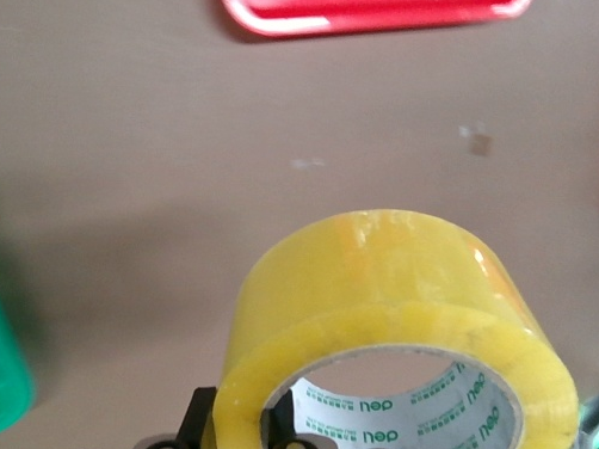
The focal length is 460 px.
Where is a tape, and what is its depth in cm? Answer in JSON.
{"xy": [376, 281], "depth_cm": 11.7}
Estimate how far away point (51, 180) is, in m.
0.378
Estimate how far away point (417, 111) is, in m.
0.496
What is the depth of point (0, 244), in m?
0.376
